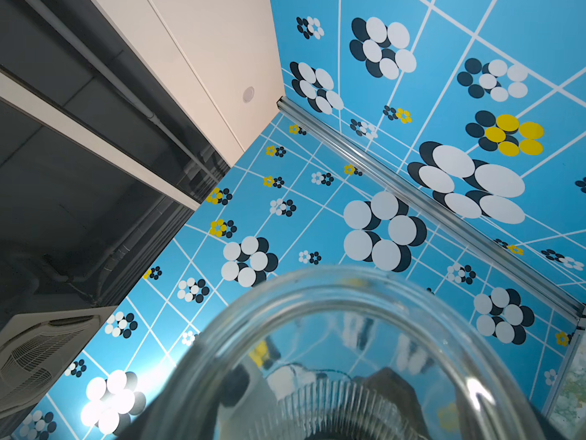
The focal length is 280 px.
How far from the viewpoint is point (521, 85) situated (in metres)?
0.35

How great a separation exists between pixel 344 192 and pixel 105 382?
0.77 metres

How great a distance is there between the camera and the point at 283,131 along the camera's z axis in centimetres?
88.0

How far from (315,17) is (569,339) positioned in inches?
36.09

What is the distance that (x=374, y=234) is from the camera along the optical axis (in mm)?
767

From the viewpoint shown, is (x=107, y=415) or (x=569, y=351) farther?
(x=107, y=415)

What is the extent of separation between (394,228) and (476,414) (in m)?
0.74

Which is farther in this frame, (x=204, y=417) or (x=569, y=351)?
(x=569, y=351)

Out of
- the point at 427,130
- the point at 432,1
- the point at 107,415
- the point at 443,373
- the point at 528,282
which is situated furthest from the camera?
the point at 107,415

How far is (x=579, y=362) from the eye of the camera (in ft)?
1.75

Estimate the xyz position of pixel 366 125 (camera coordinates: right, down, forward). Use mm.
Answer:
(191, -224, 687)

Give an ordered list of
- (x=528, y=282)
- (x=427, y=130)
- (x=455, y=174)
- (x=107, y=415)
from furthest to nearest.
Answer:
(x=107, y=415)
(x=528, y=282)
(x=455, y=174)
(x=427, y=130)

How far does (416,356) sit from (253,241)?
2.469 ft

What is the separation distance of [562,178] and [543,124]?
108 millimetres

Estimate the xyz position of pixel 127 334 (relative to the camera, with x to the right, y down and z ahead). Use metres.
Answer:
(-0.426, 0.275, 0.813)

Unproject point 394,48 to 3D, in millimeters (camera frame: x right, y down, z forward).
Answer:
(179, -278, 458)

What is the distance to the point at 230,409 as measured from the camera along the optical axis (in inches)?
3.90

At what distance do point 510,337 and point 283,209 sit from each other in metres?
0.66

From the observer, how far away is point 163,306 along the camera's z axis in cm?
81.7

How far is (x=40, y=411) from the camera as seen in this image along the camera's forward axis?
79.8cm

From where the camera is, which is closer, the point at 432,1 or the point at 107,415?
the point at 432,1

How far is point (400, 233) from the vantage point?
2.481 feet

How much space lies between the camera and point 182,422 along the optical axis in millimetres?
77
